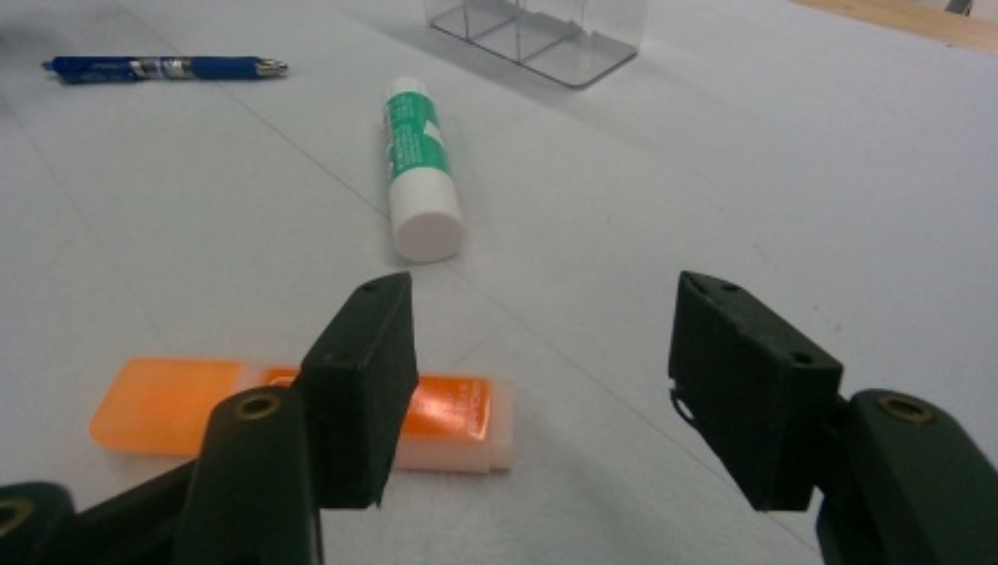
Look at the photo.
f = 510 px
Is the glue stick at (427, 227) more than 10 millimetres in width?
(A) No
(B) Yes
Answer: B
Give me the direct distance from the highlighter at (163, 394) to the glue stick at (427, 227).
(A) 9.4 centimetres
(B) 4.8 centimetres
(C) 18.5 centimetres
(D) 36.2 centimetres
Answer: A
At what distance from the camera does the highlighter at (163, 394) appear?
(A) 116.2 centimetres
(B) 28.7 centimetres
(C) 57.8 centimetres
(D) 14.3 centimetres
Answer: D
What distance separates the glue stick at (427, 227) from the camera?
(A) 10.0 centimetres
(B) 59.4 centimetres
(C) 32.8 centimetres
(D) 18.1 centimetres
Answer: D
